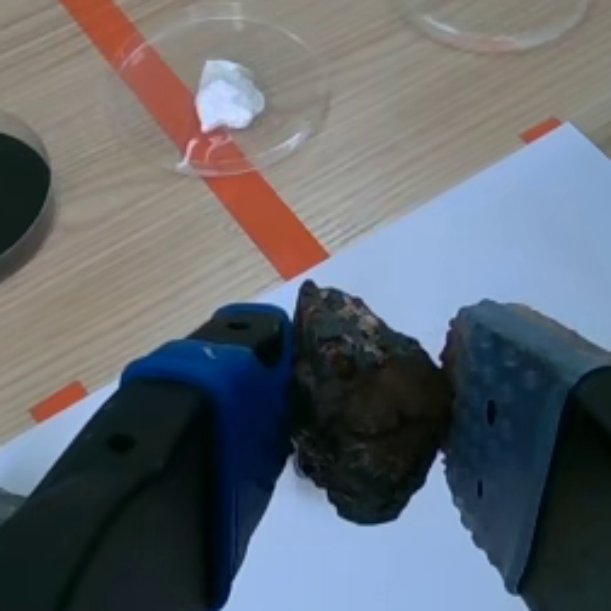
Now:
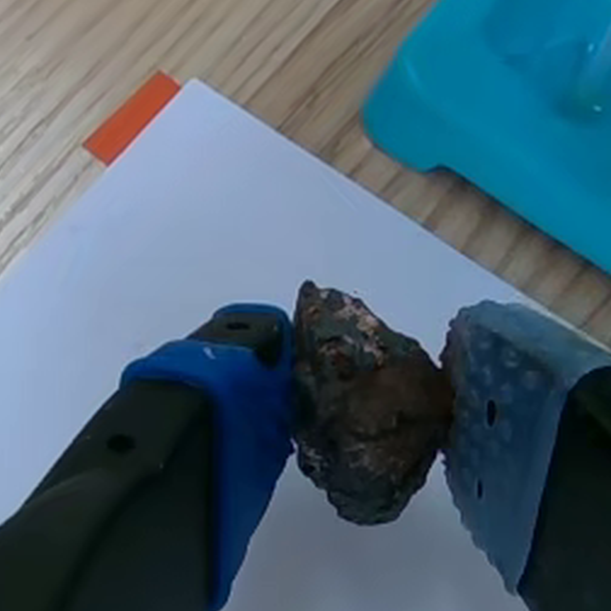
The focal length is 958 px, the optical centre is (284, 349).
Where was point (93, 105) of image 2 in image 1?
[526, 124]
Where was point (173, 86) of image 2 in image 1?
[557, 123]
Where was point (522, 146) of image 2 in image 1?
out of view
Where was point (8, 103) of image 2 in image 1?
[493, 117]
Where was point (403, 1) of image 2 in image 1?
out of view
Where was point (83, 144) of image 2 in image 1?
[519, 136]
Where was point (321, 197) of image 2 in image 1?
[608, 174]
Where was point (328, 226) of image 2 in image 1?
[608, 185]
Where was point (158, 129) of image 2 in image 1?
[549, 138]
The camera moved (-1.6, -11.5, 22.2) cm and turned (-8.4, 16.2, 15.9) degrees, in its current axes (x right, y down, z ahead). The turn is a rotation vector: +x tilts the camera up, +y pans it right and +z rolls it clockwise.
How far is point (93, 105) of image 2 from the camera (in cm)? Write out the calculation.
Match in image 1: (526, 124)
Lens distortion: small
Without the rotation = (526, 124) rotated by (8.4, -16.2, -15.9) degrees = (166, -46)
Parallax in y = -46 - 105 = -151 px
Pixels from centre = -46 - 349 = -395 px
Depth = (focal length * move down - pixels from centre * move ahead) / parallax = (958 * (-11.5) - (-395) * 22.2) / (-151) = (-11017 - (-8769)) / (-151) = -2248 / (-151) = 14.9 cm
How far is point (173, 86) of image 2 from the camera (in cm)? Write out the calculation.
Match in image 1: (557, 123)
Lens distortion: small
Without the rotation = (557, 123) rotated by (8.4, -16.2, -15.9) degrees = (196, -53)
Parallax in y = -53 - 86 = -139 px
Pixels from centre = -53 - 349 = -402 px
Depth = (focal length * move down - pixels from centre * move ahead) / parallax = (958 * (-11.5) - (-402) * 22.2) / (-139) = (-11017 - (-8924.4)) / (-139) = -2092.6 / (-139) = 15.1 cm
